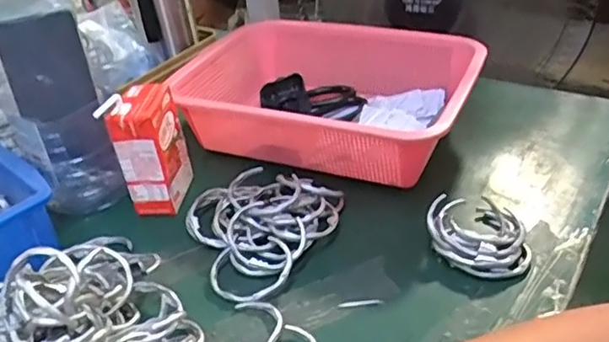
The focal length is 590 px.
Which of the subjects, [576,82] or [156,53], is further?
[576,82]

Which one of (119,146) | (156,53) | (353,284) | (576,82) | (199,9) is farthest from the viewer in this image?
(199,9)

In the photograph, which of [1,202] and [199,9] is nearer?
[1,202]

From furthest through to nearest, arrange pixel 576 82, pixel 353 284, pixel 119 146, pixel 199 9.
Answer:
1. pixel 199 9
2. pixel 576 82
3. pixel 119 146
4. pixel 353 284

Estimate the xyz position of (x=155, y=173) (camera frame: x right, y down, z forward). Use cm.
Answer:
(-13.4, 0.3, 52.7)

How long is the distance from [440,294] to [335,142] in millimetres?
164

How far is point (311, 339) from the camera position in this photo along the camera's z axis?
1.354ft

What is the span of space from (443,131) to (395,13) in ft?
0.893

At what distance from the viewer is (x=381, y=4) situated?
0.707m

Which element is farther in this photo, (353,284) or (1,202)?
(1,202)

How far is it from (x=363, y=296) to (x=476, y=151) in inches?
9.00

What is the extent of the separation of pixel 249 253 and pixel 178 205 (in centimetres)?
11.3

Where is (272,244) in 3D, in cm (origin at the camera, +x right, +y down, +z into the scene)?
(-2.6, 6.0, 48.0)

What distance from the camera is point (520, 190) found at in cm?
54.0

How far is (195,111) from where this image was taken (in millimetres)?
587

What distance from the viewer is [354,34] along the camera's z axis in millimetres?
676

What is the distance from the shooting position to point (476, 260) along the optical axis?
0.451 m

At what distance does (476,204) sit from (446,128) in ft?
0.254

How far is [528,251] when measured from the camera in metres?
0.467

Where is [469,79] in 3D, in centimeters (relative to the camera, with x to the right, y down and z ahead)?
(15.1, -8.4, 53.7)

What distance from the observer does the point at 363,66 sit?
2.277 feet

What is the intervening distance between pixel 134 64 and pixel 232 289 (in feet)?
1.246

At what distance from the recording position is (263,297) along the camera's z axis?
1.474 feet
